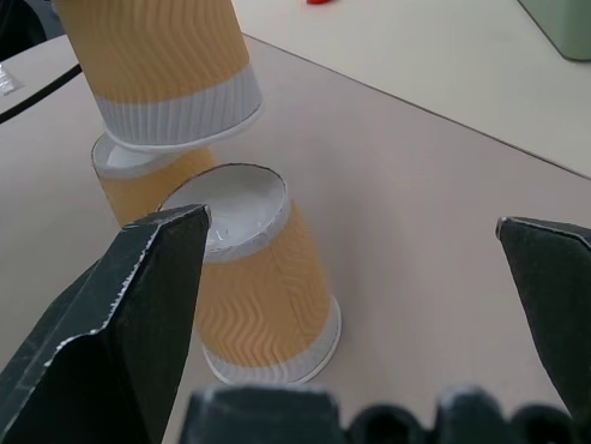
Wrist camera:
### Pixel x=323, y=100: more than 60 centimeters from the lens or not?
no

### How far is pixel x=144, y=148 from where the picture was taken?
18.5 centimeters

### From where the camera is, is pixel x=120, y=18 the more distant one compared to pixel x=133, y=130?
no

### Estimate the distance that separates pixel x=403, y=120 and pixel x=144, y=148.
23.7 centimeters

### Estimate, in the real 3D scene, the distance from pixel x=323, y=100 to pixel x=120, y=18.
27.1 centimeters

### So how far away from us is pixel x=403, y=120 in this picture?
36.6 centimeters

